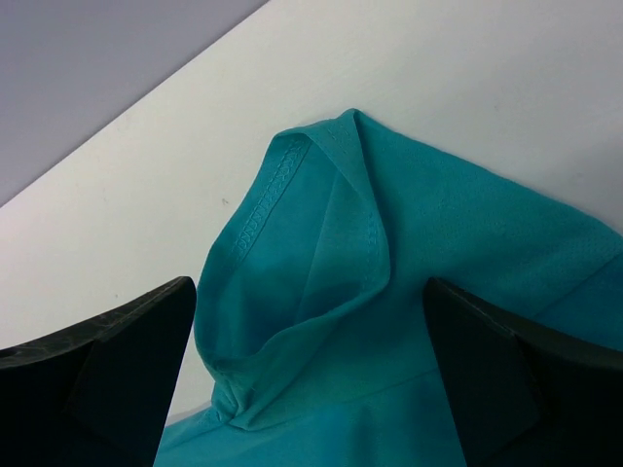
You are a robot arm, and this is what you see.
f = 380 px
1. Depth of the surface at (x=380, y=125) from the viewer?
A: 3 inches
B: 13 inches
C: 6 inches
D: 2 inches
C
2. How much is the distance from the surface at (x=134, y=123) to the surface at (x=268, y=103)?
A: 16 inches
B: 2 inches
C: 8 inches
D: 4 inches
D
3. Which one is more distant from the lens: the surface at (x=484, y=249) or the surface at (x=17, y=165)?
A: the surface at (x=484, y=249)
B: the surface at (x=17, y=165)
B
4. How much farther into the scene does the surface at (x=134, y=123) lie than the surface at (x=458, y=42)?
A: 3 inches
B: 7 inches
A
5. How far back from the lens is the surface at (x=49, y=87)?
A: 3 inches
B: 5 inches
C: 8 inches
C
6. What depth would a depth sensor at the camera report for the surface at (x=268, y=103)?
A: 8 inches
B: 14 inches
C: 27 inches
D: 52 inches
A
7. How far from the surface at (x=380, y=125) is the surface at (x=49, y=87)?
A: 4 inches
B: 7 inches
C: 14 inches
D: 26 inches
B
